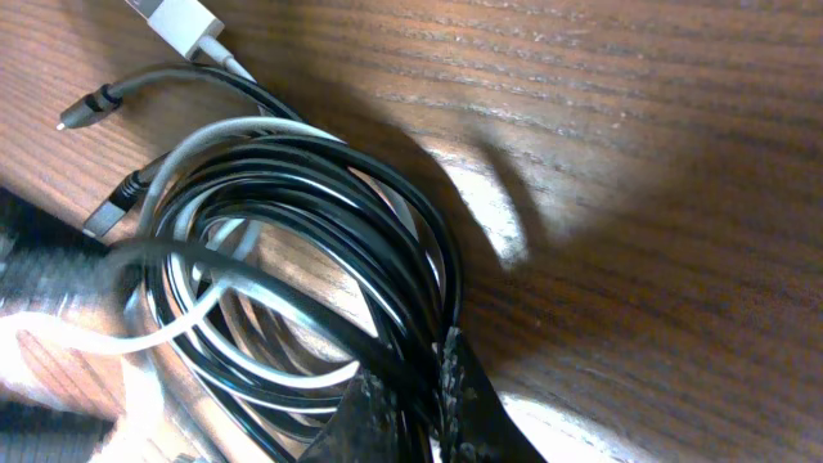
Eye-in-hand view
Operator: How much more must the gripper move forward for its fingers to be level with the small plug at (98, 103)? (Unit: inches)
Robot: ~2.7 inches
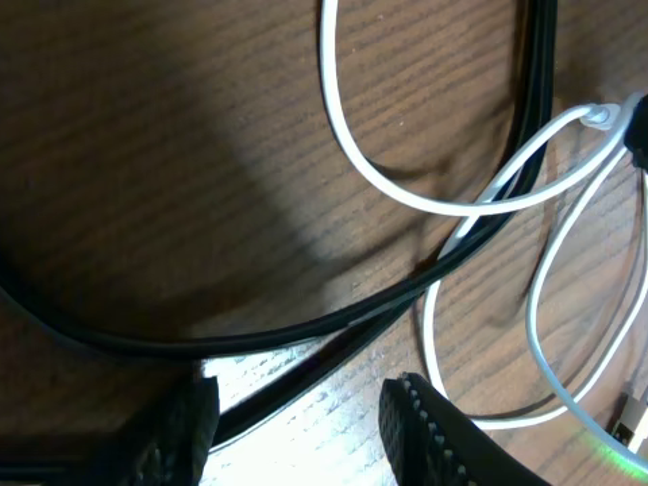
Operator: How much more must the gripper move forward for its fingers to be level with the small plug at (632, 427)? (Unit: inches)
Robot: ~2.8 inches
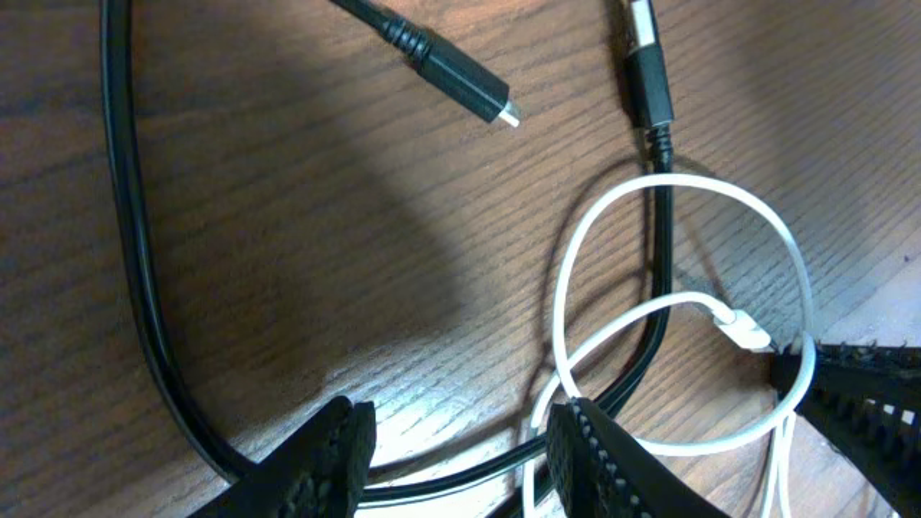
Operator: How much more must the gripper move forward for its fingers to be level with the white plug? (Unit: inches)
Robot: ~2.6 inches
